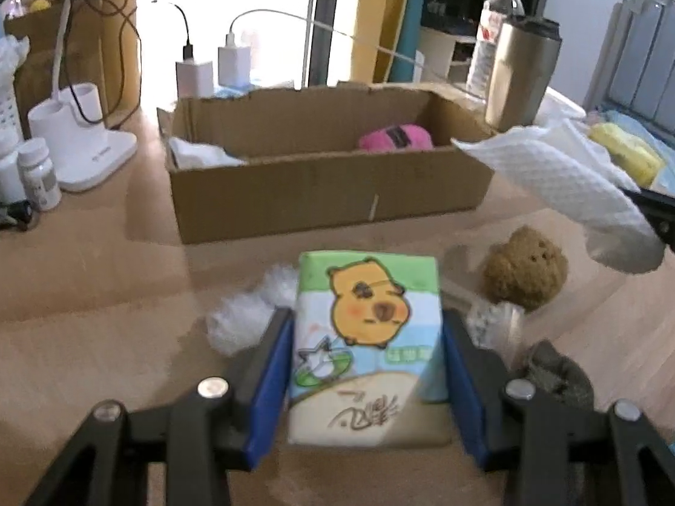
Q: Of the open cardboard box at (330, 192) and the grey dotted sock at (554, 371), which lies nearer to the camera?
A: I'd say the grey dotted sock.
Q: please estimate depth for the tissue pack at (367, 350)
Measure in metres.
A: It's roughly 0.101 m from the lens.
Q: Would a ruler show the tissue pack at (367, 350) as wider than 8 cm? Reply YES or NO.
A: NO
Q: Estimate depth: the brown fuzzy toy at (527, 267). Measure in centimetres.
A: It's 23.7 cm away.
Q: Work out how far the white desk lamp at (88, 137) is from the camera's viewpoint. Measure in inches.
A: About 11.7 in from the camera.
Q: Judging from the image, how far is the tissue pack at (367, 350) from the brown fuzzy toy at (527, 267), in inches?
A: Roughly 6.9 in in a straight line.
